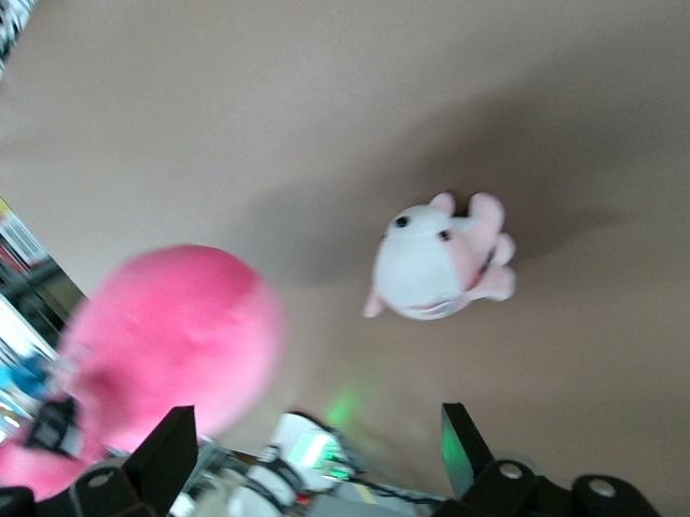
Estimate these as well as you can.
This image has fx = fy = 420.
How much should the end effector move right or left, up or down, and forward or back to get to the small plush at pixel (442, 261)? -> 0.099 meters to the right, 0.034 meters up and 0.218 meters forward.
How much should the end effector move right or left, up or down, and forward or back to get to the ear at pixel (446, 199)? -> 0.129 meters to the right, 0.092 meters up and 0.333 meters forward.
